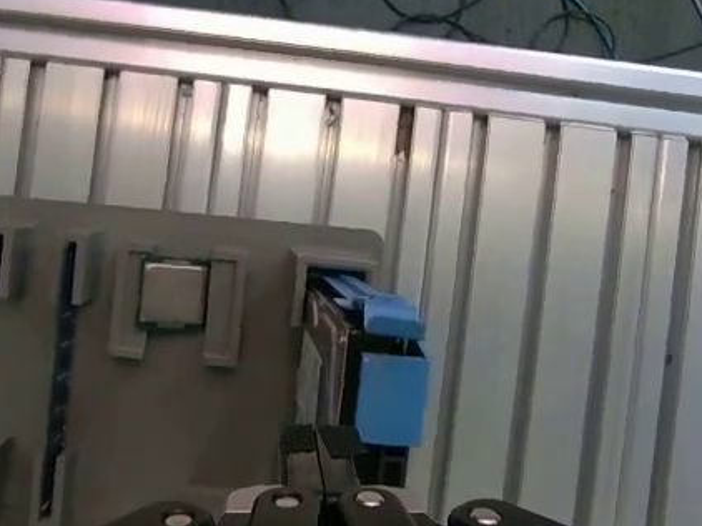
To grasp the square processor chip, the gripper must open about 3.2 centimeters.
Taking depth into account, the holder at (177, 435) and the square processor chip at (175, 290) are 7.6 centimeters apart.
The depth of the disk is 19.4 centimeters.
